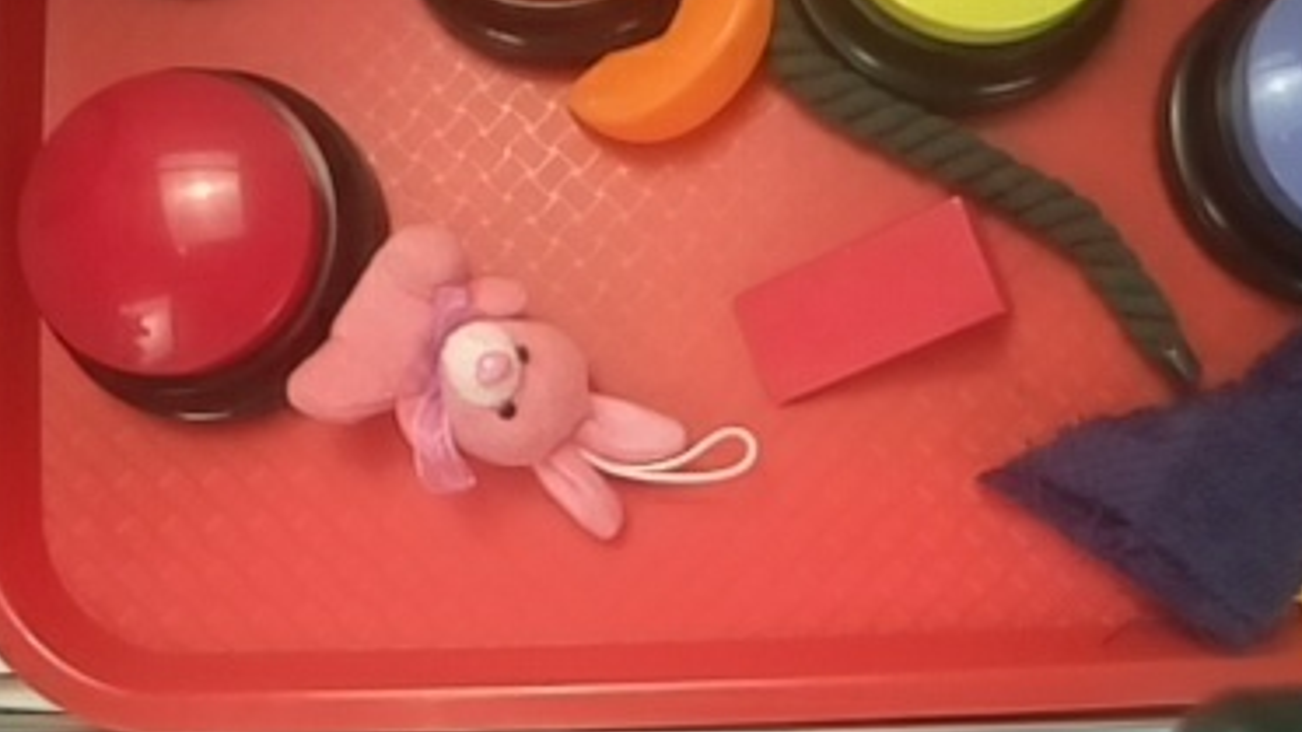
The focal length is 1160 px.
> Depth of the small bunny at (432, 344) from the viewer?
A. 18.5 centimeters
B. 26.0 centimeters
B
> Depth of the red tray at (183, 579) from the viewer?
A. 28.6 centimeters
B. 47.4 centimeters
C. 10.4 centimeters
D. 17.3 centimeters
A
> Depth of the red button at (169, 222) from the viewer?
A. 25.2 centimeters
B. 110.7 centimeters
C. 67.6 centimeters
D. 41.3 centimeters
A
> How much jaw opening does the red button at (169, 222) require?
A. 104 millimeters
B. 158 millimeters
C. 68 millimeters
C
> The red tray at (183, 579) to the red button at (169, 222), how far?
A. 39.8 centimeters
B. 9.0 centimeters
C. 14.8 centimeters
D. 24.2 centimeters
B
